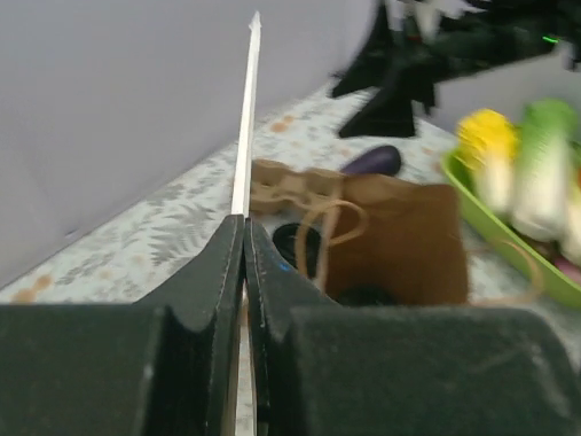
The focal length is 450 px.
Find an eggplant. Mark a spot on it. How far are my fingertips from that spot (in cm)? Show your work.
Where the fingertips would meet: at (243, 227), depth ≈ 14.9 cm
Eggplant: at (383, 160), depth ≈ 83.9 cm
Forward = object depth - fingertip depth = 83.9 - 14.9 = 69.0 cm
Right of the fingertips ≈ 25.4 cm
Down from the fingertips ≈ -4.2 cm
Straight-line distance = √(forward² + right² + down²) = √(69.0² + 25.4² + (-4.2)²) = 73.6 cm
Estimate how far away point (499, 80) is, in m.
0.89
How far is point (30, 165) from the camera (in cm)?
70.6
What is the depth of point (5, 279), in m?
0.77
